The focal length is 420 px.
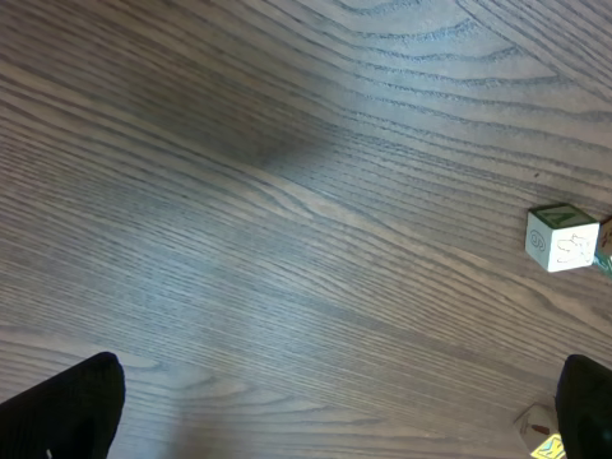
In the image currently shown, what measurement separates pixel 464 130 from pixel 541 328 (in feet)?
0.580

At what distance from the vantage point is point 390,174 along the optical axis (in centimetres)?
24.6

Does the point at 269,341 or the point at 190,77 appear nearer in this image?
the point at 190,77

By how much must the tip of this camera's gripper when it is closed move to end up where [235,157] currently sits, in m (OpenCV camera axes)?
(-0.045, -0.074, 0.142)

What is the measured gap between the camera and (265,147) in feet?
0.771

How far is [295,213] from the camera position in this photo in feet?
0.834

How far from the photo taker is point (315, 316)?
290mm

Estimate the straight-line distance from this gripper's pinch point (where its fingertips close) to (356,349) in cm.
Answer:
22.0

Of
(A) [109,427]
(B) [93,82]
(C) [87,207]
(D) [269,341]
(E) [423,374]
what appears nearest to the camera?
(A) [109,427]

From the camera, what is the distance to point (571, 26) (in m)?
0.214

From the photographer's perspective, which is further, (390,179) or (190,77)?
(390,179)

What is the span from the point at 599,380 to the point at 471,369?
10.67 inches

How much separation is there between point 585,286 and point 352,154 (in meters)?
0.206

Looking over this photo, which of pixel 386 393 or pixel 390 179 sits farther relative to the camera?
pixel 386 393

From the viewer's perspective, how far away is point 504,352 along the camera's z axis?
316 millimetres

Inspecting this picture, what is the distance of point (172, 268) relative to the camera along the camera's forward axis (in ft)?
0.875

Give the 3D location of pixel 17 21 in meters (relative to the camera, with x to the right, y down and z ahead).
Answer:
(-0.135, -0.098, 0.203)

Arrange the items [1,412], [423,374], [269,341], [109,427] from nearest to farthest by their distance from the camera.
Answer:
[1,412] < [109,427] < [269,341] < [423,374]

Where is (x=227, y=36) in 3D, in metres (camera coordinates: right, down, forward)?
(-0.039, -0.096, 0.209)

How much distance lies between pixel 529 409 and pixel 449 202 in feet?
0.743

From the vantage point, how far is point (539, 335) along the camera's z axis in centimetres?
31.1

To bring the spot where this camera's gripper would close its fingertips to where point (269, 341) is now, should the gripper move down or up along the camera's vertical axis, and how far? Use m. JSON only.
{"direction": "down", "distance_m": 0.045}

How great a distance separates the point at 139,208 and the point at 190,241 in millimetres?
35

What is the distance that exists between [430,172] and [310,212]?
0.251 ft

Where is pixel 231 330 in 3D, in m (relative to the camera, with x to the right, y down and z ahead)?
(-0.051, 0.070, 0.291)

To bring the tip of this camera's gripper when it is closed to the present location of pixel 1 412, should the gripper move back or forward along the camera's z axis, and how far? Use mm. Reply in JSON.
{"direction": "back", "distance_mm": 25}

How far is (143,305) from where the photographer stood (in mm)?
277
